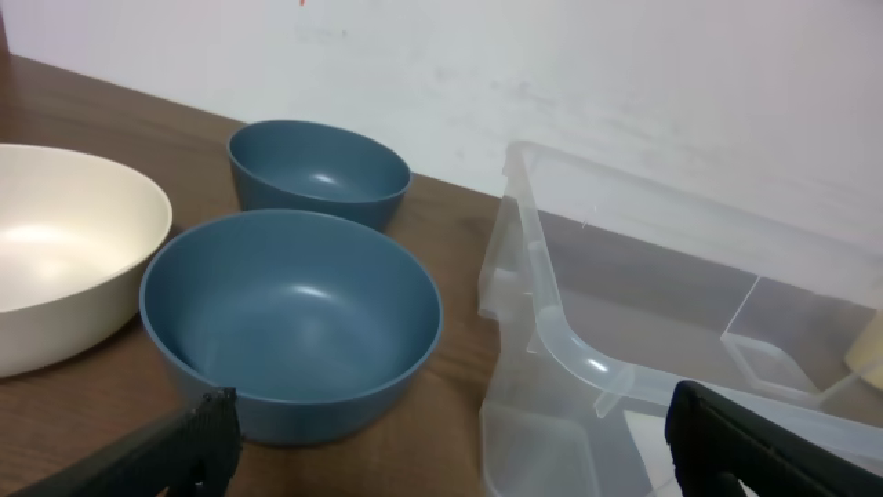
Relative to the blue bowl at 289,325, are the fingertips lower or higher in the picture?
Lower.
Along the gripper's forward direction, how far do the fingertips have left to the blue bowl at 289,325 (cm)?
18.9 cm.
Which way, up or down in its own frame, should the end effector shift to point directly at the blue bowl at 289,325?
Down.
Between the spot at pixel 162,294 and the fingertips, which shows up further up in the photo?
The spot at pixel 162,294.
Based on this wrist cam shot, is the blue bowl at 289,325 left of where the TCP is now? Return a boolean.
True
